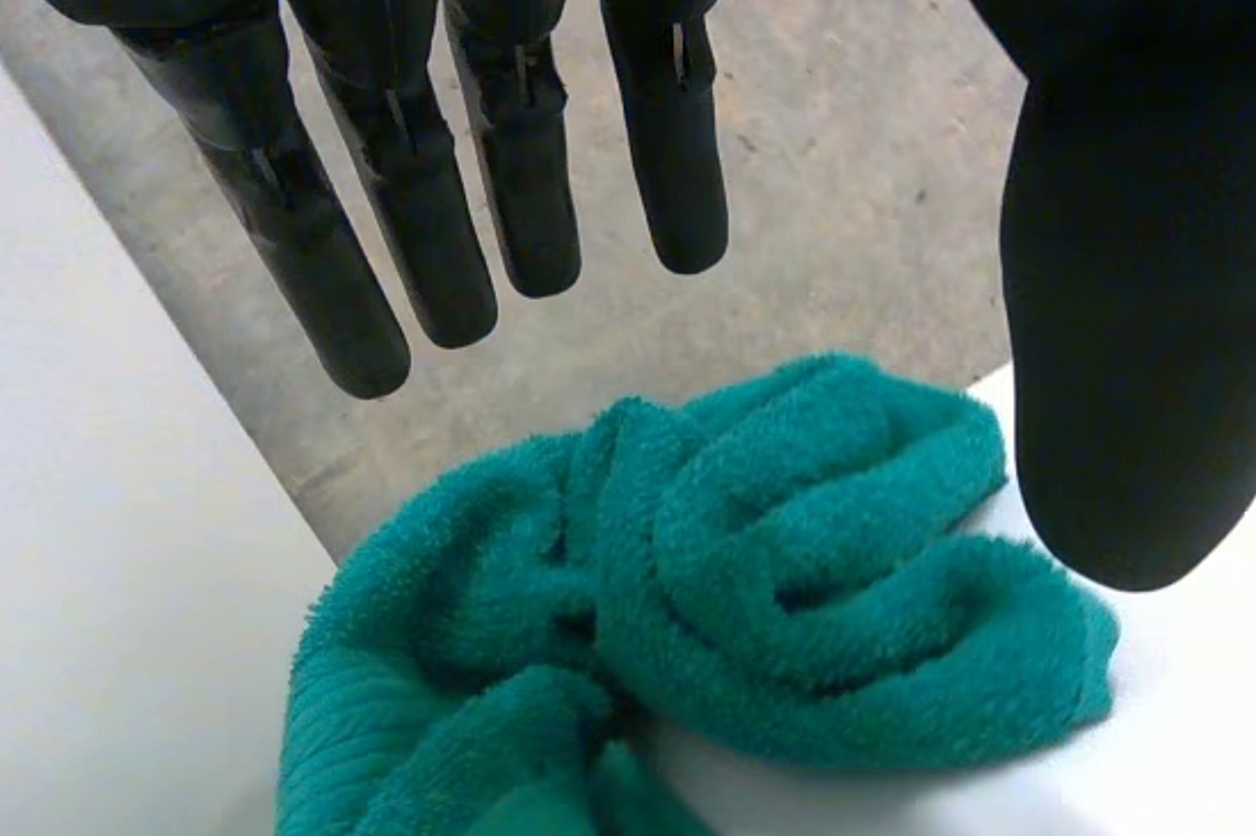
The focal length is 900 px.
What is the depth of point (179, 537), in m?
0.337
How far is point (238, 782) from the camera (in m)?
0.293
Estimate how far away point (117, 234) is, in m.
0.429
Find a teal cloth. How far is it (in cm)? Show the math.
Location: (738, 565)
Edges: (291, 689), (1108, 689)
Apparent size = 1108 - 291 = 817 px
True size ≈ 16.7 cm
Depth = focal length · true size / apparent size = 900 · 16.7 / 817 = 18.4 cm
